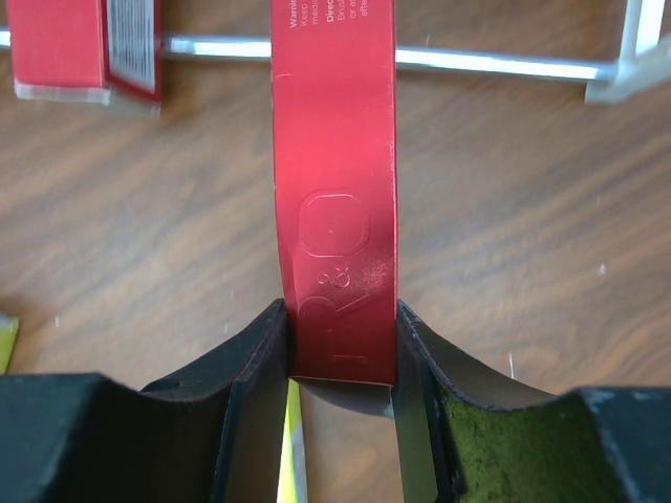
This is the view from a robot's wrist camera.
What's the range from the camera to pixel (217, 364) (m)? 0.087 m.
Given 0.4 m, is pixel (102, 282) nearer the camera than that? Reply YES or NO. YES.
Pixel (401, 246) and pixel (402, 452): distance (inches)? 5.9 in.
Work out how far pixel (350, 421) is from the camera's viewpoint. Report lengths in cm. 26.2 cm.
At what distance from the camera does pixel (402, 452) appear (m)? 0.110 m.
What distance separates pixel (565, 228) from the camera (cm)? 24.5 cm.
